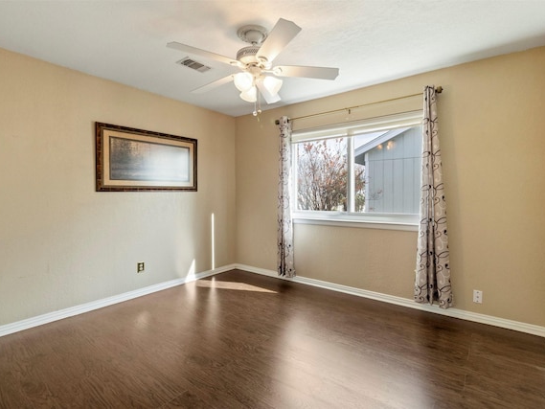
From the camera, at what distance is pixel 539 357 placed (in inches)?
84.0

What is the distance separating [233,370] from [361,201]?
241 centimetres

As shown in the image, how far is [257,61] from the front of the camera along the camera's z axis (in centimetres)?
208

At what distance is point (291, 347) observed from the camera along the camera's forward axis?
2.38m

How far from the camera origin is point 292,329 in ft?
8.77

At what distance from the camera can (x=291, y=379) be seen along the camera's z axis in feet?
6.44

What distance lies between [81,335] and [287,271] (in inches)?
93.3

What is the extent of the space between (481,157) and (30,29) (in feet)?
12.9

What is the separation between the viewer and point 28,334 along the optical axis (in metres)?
2.65

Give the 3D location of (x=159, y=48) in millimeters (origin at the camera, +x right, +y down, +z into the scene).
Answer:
(-975, -1351, 2576)

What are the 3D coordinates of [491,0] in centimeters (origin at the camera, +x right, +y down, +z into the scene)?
(143, -132, 187)

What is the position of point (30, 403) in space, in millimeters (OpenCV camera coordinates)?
(-1433, 1180, 1784)

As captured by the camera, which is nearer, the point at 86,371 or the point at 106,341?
the point at 86,371

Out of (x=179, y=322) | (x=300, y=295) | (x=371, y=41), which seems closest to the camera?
(x=371, y=41)

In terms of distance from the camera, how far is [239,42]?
8.05 ft

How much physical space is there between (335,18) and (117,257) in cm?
326

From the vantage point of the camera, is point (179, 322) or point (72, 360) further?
point (179, 322)

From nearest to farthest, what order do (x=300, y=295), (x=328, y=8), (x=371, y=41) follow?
(x=328, y=8), (x=371, y=41), (x=300, y=295)

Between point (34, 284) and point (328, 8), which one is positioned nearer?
point (328, 8)

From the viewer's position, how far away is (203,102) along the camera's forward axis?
405 centimetres

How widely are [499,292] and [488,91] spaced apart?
185 centimetres

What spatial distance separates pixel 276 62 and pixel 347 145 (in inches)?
55.8

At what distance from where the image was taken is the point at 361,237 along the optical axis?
138 inches
